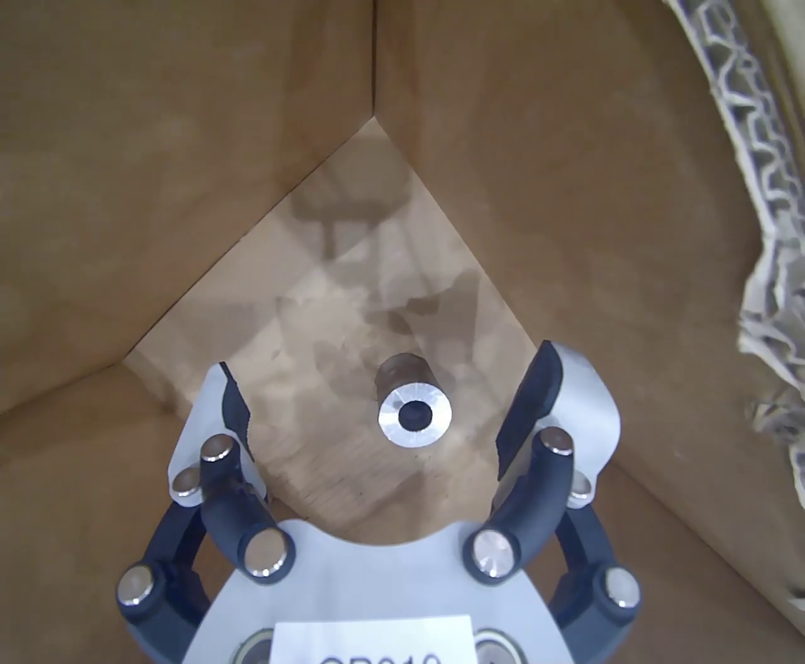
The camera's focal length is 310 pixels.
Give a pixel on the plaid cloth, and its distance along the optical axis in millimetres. can't see any plaid cloth
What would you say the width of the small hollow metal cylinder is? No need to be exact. ~37 millimetres
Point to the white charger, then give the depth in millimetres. no white charger visible
